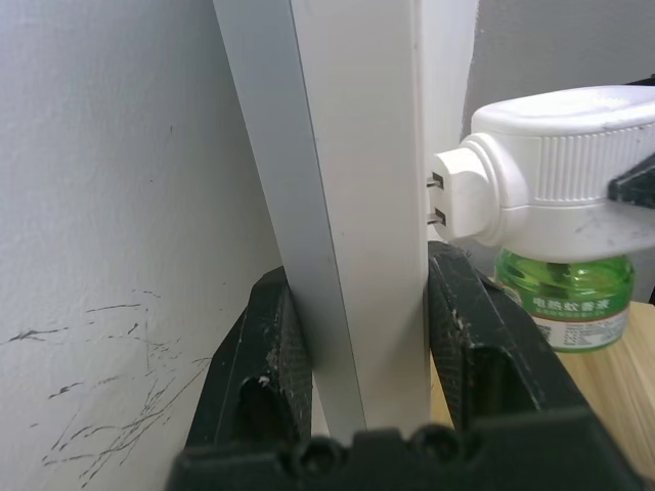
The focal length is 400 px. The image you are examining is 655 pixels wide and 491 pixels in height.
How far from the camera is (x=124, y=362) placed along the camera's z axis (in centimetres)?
10.3

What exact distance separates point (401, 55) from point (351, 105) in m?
0.011

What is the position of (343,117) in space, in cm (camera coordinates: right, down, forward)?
(0.2, -2.0, 6.2)

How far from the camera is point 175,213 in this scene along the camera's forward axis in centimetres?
10.7

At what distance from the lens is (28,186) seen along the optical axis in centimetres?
7.6

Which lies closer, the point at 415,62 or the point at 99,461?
the point at 415,62

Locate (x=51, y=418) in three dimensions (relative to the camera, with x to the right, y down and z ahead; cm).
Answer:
(-6.2, 3.9, 8.9)

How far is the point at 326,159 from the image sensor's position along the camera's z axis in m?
0.064

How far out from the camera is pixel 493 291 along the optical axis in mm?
70

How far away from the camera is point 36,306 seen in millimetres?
82

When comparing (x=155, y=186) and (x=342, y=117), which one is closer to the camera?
(x=342, y=117)

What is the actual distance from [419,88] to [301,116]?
0.77 inches

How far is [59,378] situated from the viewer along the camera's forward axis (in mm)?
89

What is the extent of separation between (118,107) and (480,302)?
0.283ft

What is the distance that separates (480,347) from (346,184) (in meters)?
0.033

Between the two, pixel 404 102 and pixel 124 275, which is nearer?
pixel 404 102

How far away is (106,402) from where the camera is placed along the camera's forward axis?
10.1 cm

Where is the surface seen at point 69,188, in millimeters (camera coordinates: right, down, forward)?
(-54, -12, 84)

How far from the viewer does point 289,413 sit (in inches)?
2.59

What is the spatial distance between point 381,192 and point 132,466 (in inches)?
4.09
